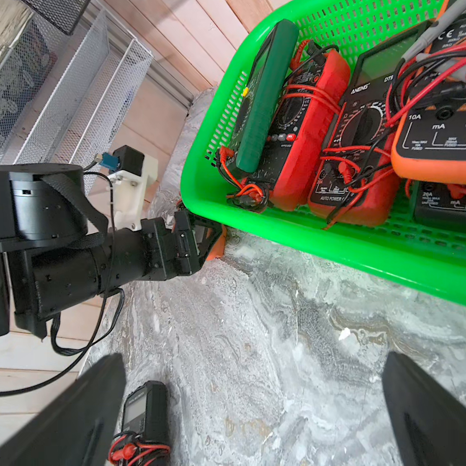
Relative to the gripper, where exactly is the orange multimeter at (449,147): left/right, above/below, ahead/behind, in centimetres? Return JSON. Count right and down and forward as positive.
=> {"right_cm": 11.7, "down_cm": -4.4, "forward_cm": 10.8}
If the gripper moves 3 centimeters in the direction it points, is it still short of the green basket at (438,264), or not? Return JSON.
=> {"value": true}
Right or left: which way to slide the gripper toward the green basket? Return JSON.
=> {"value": "right"}
